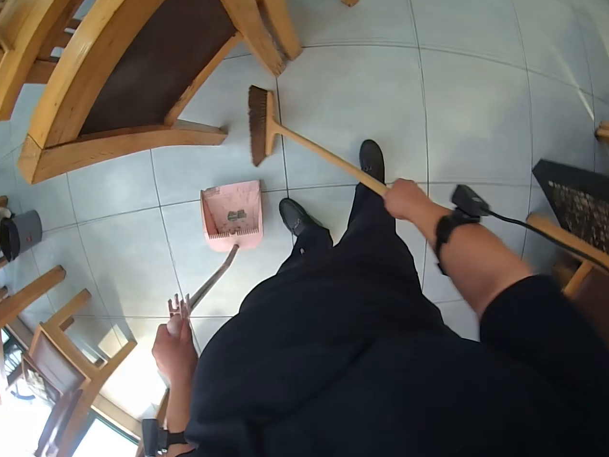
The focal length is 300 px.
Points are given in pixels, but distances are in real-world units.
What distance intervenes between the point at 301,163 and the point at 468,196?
0.915m

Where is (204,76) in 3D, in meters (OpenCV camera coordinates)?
(-0.256, -0.404, 0.667)

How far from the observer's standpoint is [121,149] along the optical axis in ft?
1.597

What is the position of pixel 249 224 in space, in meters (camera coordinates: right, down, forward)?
(-0.231, -0.019, 1.231)

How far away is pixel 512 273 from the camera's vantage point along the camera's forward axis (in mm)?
261

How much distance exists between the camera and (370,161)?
115.0cm

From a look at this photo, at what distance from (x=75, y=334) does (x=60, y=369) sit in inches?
23.08

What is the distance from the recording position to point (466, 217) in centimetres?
37.2

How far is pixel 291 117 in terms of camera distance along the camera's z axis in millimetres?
1136

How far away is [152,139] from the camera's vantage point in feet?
2.061

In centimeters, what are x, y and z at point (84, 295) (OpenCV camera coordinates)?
(-136.2, 37.0, 141.9)

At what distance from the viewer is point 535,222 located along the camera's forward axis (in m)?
1.248

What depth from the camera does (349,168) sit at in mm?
743

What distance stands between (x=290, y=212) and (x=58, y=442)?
5.253 feet

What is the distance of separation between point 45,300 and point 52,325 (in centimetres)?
57.9

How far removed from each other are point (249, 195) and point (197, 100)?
479mm

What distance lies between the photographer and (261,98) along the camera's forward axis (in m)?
1.118
